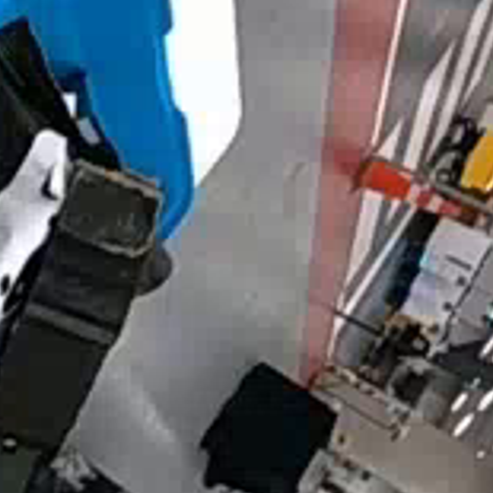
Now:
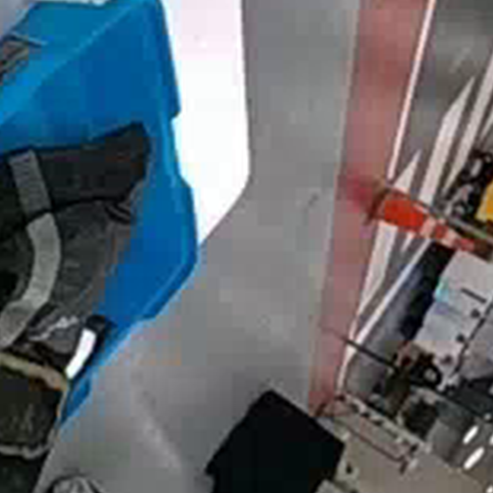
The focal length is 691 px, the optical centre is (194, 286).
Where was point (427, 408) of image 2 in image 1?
[416, 378]
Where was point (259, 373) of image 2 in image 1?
[248, 348]
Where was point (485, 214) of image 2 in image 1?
[468, 181]
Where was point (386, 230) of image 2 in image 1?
[371, 199]
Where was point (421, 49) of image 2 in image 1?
[401, 12]
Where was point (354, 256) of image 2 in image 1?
[340, 227]
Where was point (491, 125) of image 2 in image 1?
[472, 91]
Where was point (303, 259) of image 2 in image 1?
[290, 229]
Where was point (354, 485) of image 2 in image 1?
[347, 455]
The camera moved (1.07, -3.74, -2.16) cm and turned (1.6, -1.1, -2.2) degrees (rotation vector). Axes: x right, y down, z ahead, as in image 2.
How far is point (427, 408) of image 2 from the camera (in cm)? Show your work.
In image 1: (416, 378)
Lens distortion: small
Corrected for the turn = (416, 378) rotated by (-1.6, 1.1, 2.2) degrees = (428, 407)
Disparity in x = 428 - 427 = 1 px, too small to triangulate
Depth by eye ~ 930.5 cm
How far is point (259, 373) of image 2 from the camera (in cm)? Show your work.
In image 1: (248, 348)
Lens distortion: small
Corrected for the turn = (248, 348) rotated by (-1.6, 1.1, 2.2) degrees = (259, 370)
Disparity in y = 370 - 373 = -3 px, too small to triangulate
Depth by eye ~ 488.0 cm
